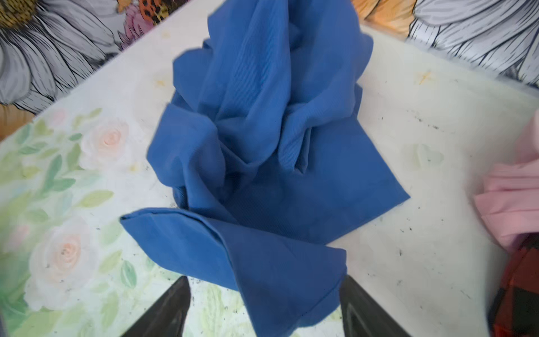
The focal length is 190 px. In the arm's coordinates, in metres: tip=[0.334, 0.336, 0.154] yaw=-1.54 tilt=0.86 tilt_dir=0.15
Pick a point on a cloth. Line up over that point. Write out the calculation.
Cloth: at (262, 152)
Spot straight below the gripper: (270, 277)
Gap right in the image ≈ -0.009 m
Gap up in the image ≈ 0.108 m
Image right, in the arm's axes = (cos(yaw), sin(yaw)) = (cos(-1.54), sin(-1.54)) = (0.031, -1.000)
Image up, in the arm's axes = (-sin(yaw), cos(yaw)) = (1.000, 0.031)
Move = gap right · image right + gap up · image up = -0.009 · (0.031, -1.000) + 0.108 · (1.000, 0.031) = (0.108, 0.012) m
Goal = tip + move = (0.334, 0.336) + (0.108, 0.012) = (0.442, 0.348) m
Distance to move = √(0.108² + 0.012²) = 0.109 m
Lined up before moving (within 0.02 m)? 0.109 ≥ 0.02, so no
